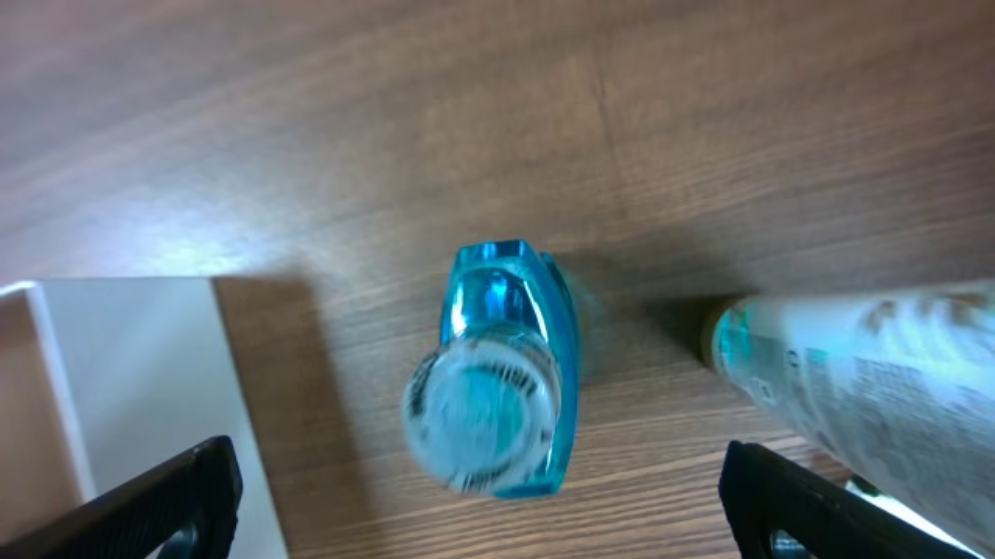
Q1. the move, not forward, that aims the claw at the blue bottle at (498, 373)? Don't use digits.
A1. Right: zero centimetres, up: one centimetre

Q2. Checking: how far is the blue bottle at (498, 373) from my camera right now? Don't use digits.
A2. Ten centimetres

